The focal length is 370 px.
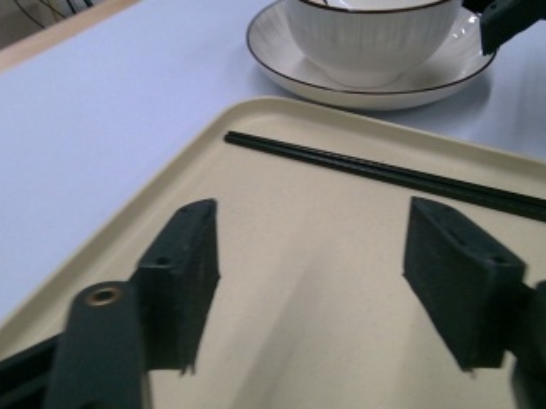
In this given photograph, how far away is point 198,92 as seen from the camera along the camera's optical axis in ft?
0.923

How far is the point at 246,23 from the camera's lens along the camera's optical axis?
362 mm

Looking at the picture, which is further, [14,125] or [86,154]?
[14,125]

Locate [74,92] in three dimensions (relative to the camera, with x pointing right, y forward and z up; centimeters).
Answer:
(-15.6, 29.0, 8.8)

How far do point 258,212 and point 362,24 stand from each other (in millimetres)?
118

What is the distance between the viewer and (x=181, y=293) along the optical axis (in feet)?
0.243

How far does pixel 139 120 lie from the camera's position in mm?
261

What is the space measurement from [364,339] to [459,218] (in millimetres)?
80

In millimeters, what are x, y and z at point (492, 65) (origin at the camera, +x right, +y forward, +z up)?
(172, 287, 109)

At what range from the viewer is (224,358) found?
0.147 meters

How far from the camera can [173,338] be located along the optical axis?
7.5 centimetres

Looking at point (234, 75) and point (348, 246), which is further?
point (234, 75)

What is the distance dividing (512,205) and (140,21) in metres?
0.372

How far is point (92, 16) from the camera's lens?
0.443 meters

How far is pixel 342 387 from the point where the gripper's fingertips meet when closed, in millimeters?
68

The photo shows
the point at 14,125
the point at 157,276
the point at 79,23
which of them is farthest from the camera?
the point at 79,23

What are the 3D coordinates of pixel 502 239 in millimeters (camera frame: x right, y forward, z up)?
(112, 179, -17)

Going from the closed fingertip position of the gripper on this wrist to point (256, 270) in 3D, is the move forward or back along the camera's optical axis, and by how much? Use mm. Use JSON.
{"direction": "forward", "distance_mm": 60}

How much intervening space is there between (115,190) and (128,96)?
0.336 feet

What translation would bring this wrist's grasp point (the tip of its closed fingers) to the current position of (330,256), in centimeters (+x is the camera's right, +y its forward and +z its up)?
(1.7, 6.4, -1.7)

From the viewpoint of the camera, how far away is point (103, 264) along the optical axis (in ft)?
0.585

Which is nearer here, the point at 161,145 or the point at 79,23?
the point at 161,145

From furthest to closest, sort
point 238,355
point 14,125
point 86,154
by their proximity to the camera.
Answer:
1. point 14,125
2. point 86,154
3. point 238,355

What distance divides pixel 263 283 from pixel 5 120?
23.7cm

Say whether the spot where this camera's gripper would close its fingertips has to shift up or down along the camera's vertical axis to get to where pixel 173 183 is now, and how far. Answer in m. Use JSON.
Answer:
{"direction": "up", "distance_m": 0.020}

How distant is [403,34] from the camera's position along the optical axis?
0.208 m

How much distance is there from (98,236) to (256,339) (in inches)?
3.62
